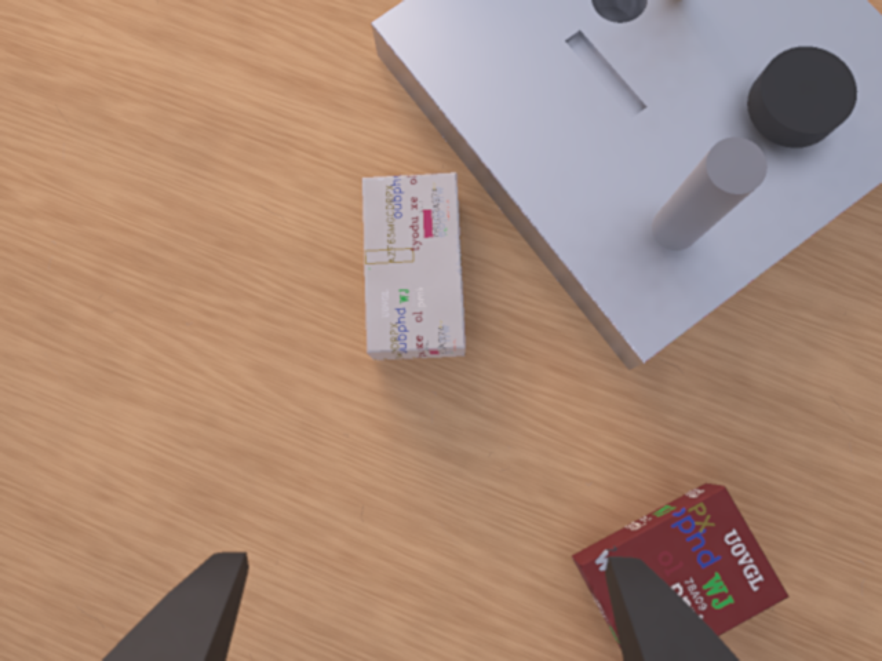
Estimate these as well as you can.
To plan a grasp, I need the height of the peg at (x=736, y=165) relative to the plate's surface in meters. 0.07 m
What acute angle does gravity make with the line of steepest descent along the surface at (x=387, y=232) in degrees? 90 deg
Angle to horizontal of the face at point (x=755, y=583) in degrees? 0 deg
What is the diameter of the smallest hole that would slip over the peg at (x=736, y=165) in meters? 0.02 m
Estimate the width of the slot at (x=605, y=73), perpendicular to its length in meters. 0.01 m
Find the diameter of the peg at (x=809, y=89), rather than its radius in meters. 0.04 m
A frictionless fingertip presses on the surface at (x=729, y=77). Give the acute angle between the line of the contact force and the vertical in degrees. 0 deg
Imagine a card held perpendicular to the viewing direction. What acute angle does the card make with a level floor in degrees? 10 deg
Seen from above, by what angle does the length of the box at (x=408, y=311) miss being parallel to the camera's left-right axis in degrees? 87 deg
